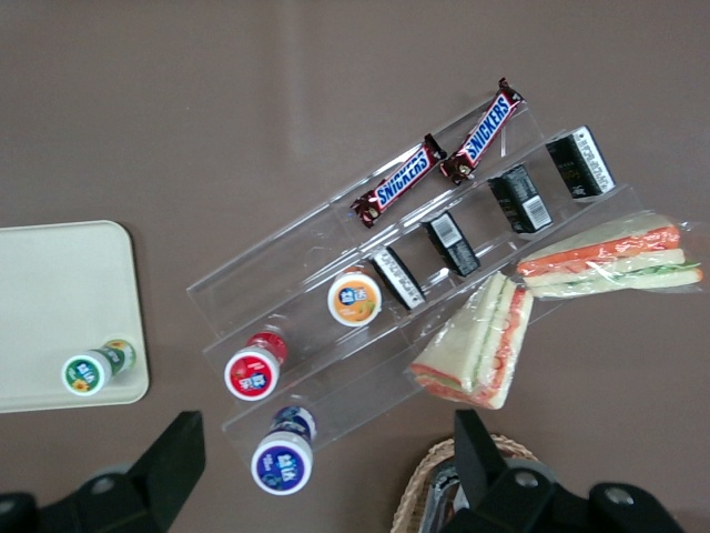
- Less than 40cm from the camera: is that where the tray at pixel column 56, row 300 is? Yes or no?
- no
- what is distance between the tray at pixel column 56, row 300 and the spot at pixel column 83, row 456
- approx 23.9cm
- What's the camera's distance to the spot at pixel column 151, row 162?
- 59.5cm.
